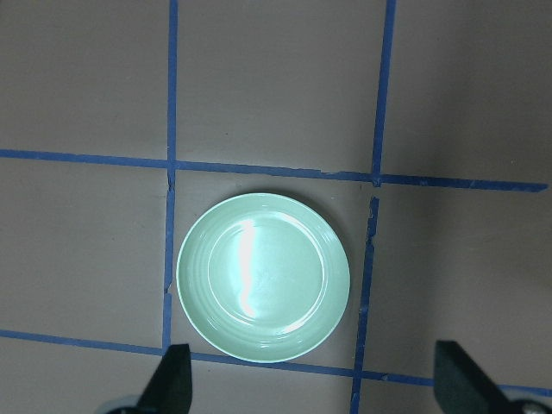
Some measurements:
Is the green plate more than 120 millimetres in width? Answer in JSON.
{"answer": true}

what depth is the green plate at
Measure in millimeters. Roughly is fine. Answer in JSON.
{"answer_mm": 483}

